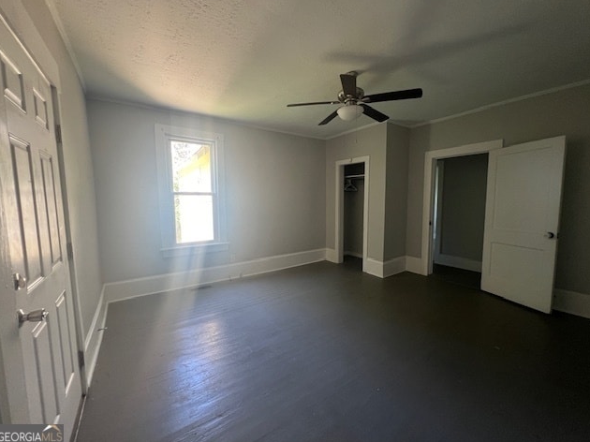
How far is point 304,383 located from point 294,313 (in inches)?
43.7

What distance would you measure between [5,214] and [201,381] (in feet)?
5.29

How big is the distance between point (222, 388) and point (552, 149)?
4.05 meters

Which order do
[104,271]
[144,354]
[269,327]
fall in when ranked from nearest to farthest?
[144,354], [269,327], [104,271]

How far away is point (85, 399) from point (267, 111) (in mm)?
3504

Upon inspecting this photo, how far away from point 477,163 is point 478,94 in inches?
73.4

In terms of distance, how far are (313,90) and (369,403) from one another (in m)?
2.99

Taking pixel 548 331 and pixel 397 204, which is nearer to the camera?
pixel 548 331

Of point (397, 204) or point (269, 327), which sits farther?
point (397, 204)

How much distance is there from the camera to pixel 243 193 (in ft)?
13.8

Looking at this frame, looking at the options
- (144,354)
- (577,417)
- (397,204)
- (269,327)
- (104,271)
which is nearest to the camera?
(577,417)

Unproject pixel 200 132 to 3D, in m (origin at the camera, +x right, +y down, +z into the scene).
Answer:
(-1.43, -1.35, 3.72)

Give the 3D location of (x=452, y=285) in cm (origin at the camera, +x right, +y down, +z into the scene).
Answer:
(245, 100, 377)

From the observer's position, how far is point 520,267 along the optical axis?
3022 millimetres

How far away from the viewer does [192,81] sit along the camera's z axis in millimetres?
2609

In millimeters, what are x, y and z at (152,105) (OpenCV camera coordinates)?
(-1917, -1554, 3281)

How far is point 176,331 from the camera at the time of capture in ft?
8.15

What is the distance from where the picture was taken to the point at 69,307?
153cm

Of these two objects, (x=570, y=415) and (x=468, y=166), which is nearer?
(x=570, y=415)

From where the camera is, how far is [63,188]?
1556 mm

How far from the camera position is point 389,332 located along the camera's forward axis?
96.3 inches

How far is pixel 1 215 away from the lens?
0.72m

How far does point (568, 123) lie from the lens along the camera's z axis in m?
2.77
